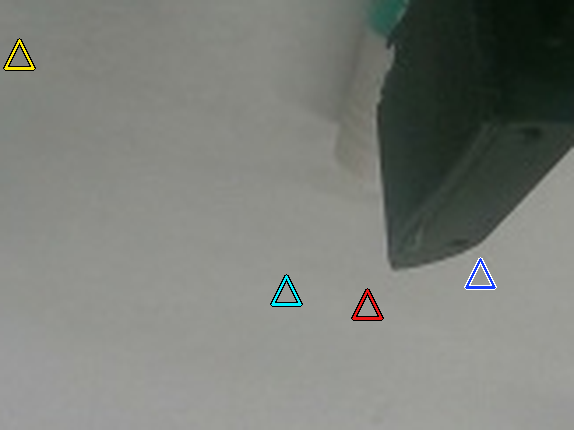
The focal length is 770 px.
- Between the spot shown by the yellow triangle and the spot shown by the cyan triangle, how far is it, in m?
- 0.078 m
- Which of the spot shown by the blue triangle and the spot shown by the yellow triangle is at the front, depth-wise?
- The spot shown by the yellow triangle
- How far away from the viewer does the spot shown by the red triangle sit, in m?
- 0.180 m
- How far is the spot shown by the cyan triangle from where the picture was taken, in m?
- 0.176 m
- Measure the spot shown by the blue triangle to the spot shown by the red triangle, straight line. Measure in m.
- 0.026 m
